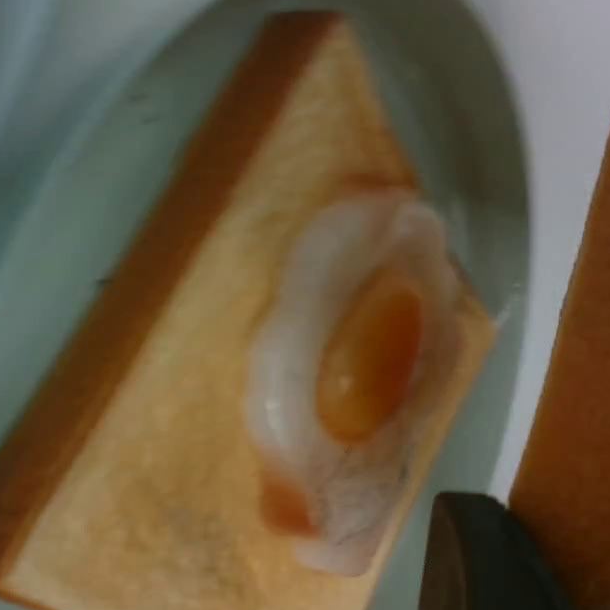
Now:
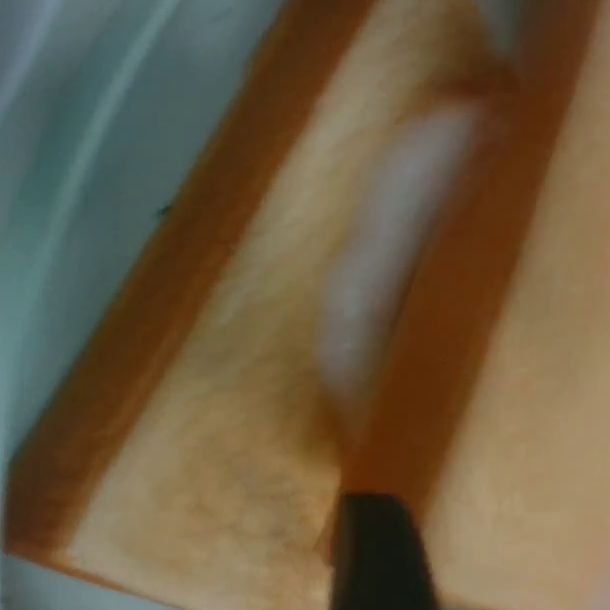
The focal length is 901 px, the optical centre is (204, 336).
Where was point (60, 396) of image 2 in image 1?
[8, 443]
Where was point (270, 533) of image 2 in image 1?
[201, 570]
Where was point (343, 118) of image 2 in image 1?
[258, 203]
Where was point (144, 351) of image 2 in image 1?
[81, 403]
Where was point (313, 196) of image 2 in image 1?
[233, 270]
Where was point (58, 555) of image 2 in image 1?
[1, 583]
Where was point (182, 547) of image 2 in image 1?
[117, 579]
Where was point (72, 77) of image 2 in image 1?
[20, 171]
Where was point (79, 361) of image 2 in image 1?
[25, 412]
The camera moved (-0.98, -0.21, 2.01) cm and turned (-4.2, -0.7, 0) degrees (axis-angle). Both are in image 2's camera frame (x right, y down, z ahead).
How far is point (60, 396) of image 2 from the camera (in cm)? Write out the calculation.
In image 1: (8, 443)
Lens distortion: small
Without the rotation = (8, 443) rotated by (4.2, 0.7, 0) degrees = (21, 376)
Disparity in x = 21 - 60 = -39 px
Pixels from centre = 21 - 204 = -183 px
Depth = (focal length * move right - pixels from centre * move ahead) / disparity = (901 * (-0.98) - (-183) * 2.01) / (-39) = (-882.98 - (-367.83)) / (-39) = -515.15 / (-39) = 13.2 cm
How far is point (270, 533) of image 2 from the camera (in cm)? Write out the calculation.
In image 1: (201, 570)
Lens distortion: small
Without the rotation = (201, 570) rotated by (4.2, 0.7, 0) degrees = (212, 501)
Disparity in x = 212 - 270 = -58 px
Pixels from centre = 212 - 204 = 8 px
Depth = (focal length * move right - pixels from centre * move ahead) / disparity = (901 * (-0.98) - 8 * 2.01) / (-58) = (-882.98 - 16.08) / (-58) = -899.06 / (-58) = 15.5 cm
